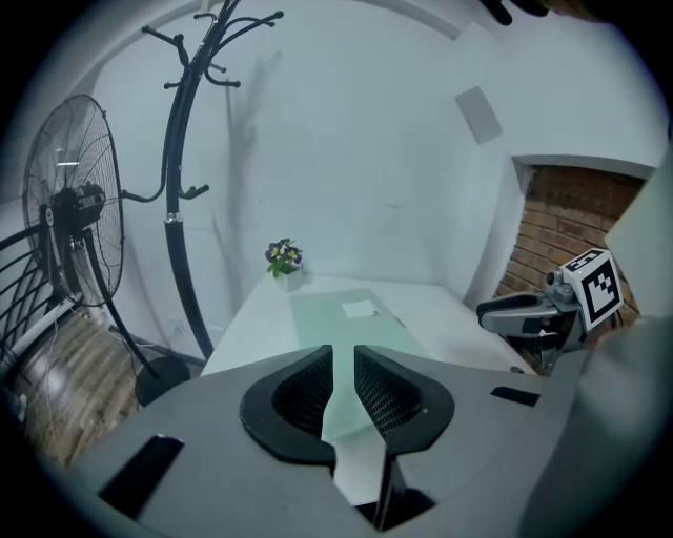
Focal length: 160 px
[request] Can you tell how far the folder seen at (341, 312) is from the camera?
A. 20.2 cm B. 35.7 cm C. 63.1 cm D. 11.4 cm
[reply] B
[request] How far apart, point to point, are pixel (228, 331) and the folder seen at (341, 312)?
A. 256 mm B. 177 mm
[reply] A
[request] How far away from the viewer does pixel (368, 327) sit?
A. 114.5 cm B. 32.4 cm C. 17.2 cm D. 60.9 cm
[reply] B
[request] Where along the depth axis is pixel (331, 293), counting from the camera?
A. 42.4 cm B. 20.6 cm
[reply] A
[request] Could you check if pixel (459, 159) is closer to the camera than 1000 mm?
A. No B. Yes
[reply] B
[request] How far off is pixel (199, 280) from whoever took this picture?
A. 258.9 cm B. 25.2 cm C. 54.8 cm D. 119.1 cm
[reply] C
